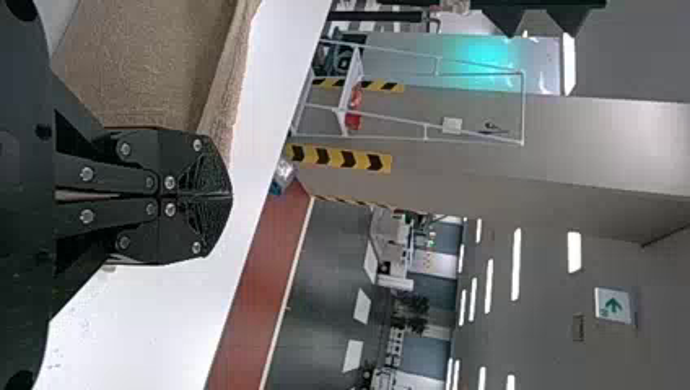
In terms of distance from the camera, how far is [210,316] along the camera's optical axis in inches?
21.21

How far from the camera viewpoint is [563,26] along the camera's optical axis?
2064mm

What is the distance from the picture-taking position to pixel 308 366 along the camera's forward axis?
13.404ft

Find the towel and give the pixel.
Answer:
[153, 65]

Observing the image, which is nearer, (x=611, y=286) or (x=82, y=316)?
(x=82, y=316)

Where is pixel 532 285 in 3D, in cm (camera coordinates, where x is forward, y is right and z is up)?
(520.6, 270.7, -136.1)

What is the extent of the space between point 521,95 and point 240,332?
95.35 inches

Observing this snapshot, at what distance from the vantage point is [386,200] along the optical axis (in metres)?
2.94

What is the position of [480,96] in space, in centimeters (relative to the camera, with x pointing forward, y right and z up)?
(248.3, 92.1, 68.4)

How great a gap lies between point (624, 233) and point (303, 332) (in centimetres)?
300.4

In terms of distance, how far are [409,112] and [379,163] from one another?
444mm

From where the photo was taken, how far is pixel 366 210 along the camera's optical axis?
21.232ft

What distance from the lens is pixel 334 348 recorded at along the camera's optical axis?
5277 millimetres

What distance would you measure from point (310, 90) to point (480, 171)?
1410mm

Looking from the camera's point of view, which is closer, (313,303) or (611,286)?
(611,286)

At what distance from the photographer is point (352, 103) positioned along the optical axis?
2.35m

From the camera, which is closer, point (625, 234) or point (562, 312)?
point (625, 234)

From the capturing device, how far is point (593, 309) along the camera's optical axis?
3.29 m
